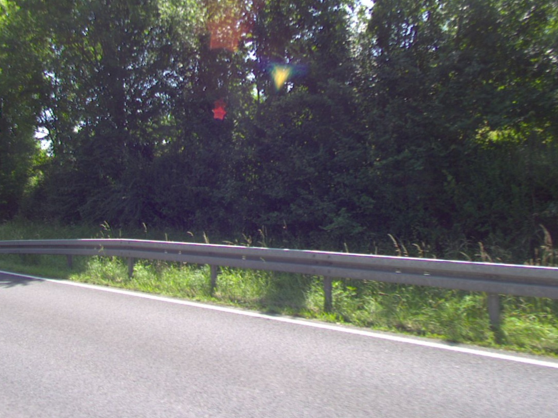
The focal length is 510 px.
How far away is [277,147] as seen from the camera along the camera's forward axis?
11.8 m

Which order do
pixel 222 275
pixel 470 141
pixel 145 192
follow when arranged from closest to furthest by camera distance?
1. pixel 470 141
2. pixel 222 275
3. pixel 145 192

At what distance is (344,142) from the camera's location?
36.7 ft

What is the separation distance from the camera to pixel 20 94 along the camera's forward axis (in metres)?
20.8

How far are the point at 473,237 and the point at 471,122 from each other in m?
2.15

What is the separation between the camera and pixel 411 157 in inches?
391

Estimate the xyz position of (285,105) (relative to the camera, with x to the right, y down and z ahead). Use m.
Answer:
(0.14, -2.27, 11.64)

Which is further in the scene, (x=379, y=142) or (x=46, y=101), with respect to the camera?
(x=46, y=101)

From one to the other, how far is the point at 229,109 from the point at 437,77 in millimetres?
5355

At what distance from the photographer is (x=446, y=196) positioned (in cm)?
1017

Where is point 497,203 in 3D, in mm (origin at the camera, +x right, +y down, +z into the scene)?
(3809, -107, 9678)

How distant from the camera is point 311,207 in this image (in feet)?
37.8

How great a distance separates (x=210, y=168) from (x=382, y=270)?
7.74 metres

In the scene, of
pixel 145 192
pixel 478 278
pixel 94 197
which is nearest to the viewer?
pixel 478 278

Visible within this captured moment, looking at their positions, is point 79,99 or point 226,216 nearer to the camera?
point 226,216

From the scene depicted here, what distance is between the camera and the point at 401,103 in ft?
33.2

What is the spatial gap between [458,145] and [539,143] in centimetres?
136

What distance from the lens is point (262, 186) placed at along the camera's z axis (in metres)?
12.6

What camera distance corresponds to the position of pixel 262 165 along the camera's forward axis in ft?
42.9

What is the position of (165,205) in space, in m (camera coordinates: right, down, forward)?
(-3.39, -0.09, 14.95)

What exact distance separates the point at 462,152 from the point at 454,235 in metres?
1.56

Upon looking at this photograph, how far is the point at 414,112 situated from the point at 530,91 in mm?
2718

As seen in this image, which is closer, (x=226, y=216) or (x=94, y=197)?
(x=226, y=216)
